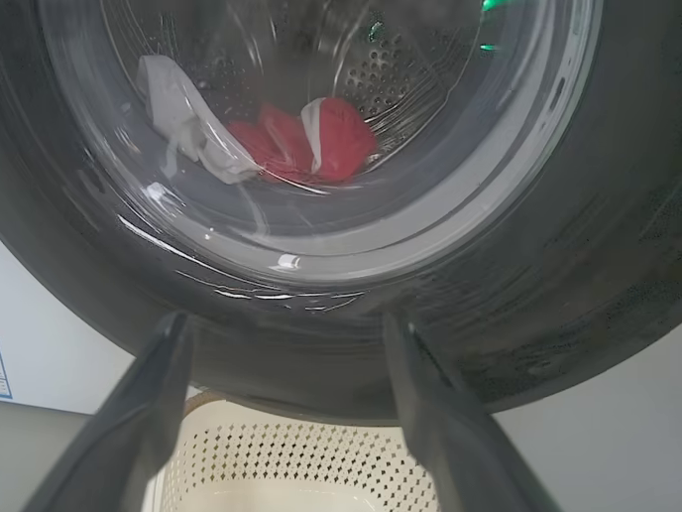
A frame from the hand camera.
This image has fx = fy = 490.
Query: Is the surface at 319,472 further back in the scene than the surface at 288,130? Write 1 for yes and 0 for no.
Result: 1
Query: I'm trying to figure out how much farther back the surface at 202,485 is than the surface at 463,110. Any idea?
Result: Around 141 mm
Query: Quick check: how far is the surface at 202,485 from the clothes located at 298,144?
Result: Around 372 mm
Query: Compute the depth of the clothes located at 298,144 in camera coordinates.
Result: Around 429 mm
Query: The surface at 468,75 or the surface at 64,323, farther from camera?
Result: The surface at 64,323
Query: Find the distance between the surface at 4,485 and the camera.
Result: Around 453 mm
